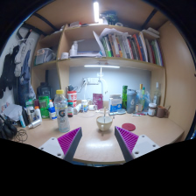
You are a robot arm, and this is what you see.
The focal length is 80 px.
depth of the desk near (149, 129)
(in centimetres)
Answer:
38.1 centimetres
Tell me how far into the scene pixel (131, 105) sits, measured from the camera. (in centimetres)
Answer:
66.1 centimetres
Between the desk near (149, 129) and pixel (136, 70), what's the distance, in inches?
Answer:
30.5 inches
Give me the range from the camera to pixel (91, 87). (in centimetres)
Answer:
93.7 centimetres
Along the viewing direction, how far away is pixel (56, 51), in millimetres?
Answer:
796 millimetres
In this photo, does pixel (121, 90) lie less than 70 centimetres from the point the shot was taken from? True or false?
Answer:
false
